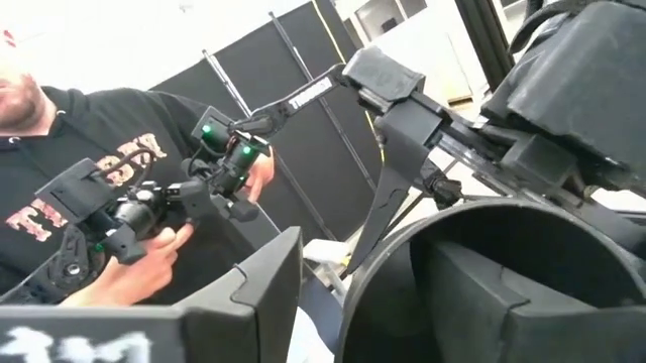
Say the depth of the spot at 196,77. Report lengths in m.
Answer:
2.059
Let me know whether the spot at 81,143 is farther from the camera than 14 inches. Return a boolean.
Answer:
True
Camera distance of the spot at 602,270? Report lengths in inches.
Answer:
3.0
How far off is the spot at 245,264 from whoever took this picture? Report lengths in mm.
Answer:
74
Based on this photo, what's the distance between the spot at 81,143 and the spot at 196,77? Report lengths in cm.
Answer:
166.0
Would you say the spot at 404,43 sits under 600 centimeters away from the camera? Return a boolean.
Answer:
True
